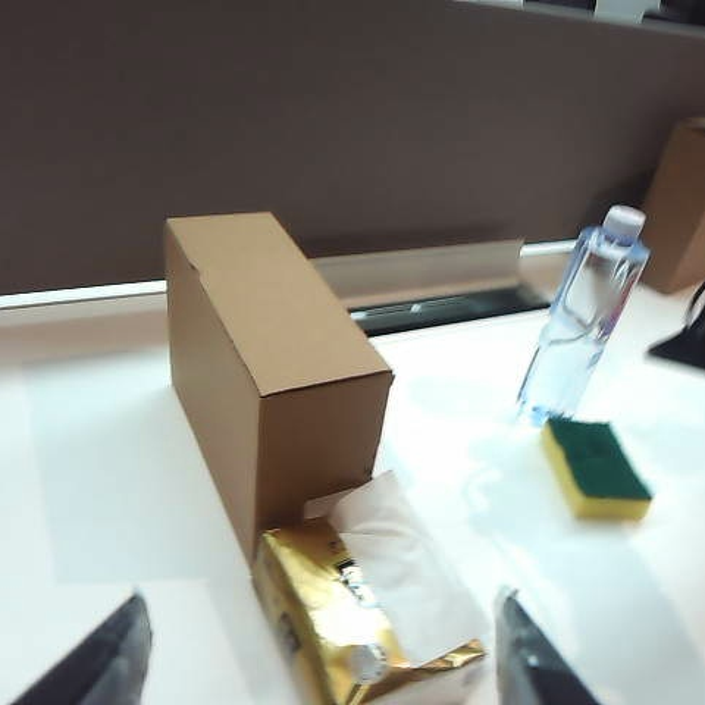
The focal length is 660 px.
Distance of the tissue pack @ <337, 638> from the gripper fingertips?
12.9 in
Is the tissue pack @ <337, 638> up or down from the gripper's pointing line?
down
